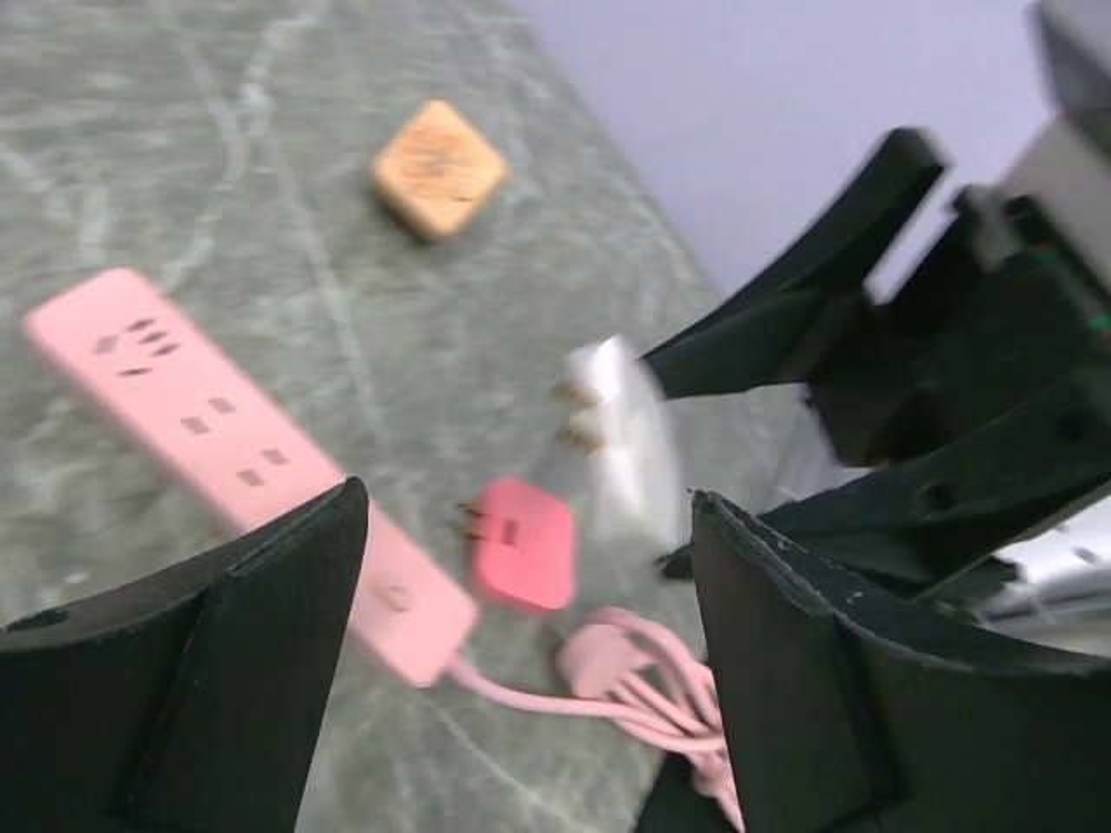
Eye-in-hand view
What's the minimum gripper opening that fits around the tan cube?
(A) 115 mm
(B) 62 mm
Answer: (B)
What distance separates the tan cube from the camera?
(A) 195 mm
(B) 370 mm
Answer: (B)
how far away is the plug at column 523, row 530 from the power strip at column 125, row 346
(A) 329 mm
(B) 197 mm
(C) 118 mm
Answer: (B)
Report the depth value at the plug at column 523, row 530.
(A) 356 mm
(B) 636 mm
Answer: (A)
